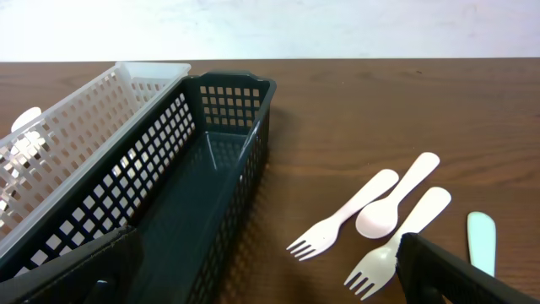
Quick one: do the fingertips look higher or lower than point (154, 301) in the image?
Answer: Higher.
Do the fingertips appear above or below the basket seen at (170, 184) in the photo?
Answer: Below.
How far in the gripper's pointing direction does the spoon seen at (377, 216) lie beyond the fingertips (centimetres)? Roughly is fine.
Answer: 15 cm.
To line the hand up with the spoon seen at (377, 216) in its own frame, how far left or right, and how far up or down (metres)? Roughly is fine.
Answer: Right by 0.11 m and down by 0.10 m.
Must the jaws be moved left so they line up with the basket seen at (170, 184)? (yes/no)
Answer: Yes.
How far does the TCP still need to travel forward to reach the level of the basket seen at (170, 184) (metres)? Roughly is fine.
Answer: 0.20 m.
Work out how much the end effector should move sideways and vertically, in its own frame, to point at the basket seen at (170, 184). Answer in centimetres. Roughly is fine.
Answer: Left by 12 cm and down by 10 cm.
